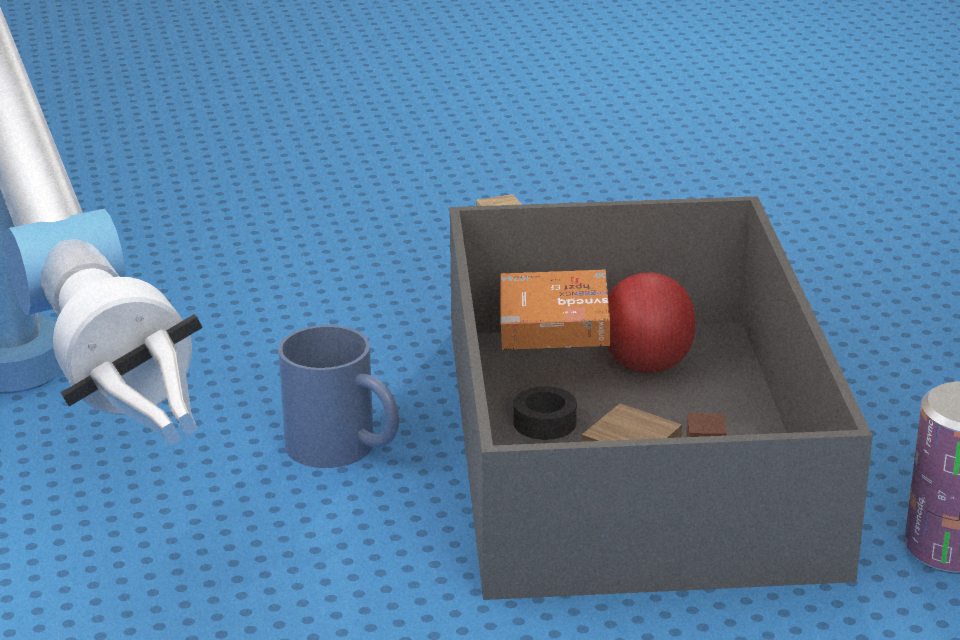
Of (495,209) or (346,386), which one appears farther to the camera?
(495,209)

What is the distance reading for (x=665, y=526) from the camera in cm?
126.5

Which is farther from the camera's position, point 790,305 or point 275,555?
point 790,305

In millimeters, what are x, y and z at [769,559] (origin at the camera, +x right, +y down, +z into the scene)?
(199, 164, 1284)

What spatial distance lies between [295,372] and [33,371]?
26.1cm

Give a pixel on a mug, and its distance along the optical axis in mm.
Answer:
(331, 397), 1401 mm

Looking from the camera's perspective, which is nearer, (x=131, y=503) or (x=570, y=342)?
(x=131, y=503)

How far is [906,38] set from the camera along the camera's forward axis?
7.400ft

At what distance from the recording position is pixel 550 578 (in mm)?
1279

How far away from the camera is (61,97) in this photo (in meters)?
2.10

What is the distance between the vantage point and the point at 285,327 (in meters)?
1.63

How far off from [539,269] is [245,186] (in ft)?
1.40

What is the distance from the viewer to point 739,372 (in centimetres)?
154.8

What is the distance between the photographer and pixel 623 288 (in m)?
1.52

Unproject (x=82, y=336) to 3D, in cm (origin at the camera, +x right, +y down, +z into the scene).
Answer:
(-24.8, 1.0, 116.5)

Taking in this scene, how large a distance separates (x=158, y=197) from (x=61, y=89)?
13.07 inches

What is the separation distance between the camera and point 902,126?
201.5 cm

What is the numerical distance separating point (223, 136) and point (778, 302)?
2.475 feet
